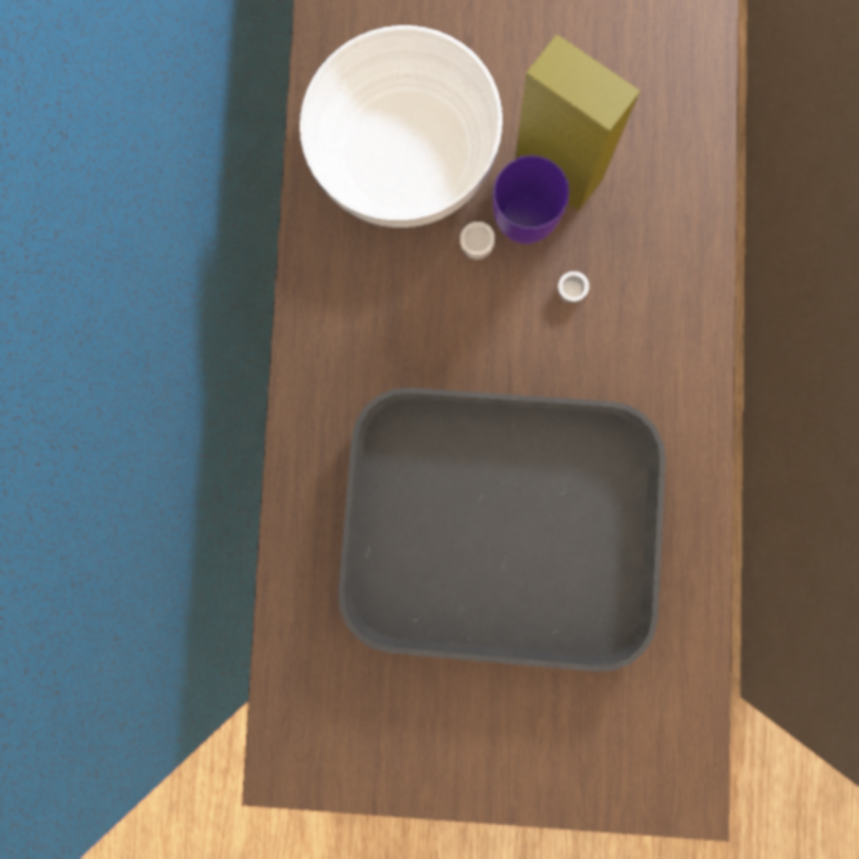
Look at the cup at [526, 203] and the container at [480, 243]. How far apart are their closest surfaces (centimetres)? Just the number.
1.0
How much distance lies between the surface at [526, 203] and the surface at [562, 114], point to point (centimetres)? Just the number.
18.8
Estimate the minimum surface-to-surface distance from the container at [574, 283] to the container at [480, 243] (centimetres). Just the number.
9.9
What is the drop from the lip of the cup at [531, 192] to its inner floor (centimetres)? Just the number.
8.9
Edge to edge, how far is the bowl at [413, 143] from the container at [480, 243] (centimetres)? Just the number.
2.7
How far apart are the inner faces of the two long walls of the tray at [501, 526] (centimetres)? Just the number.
30.7
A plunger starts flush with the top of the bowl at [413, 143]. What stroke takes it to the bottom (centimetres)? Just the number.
7.7
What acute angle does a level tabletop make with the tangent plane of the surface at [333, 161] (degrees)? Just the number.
43
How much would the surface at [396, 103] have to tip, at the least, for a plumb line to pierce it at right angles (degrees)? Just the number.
0
